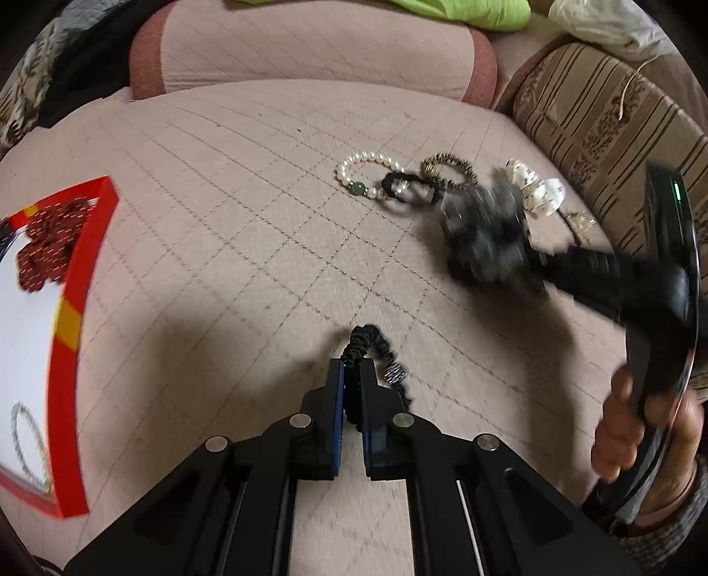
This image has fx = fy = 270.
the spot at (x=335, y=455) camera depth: 68 mm
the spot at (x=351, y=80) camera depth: 398 mm
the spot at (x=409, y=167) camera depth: 257 mm
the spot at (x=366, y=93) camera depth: 347 mm
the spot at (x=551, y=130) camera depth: 385 mm
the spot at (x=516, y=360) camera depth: 174 mm
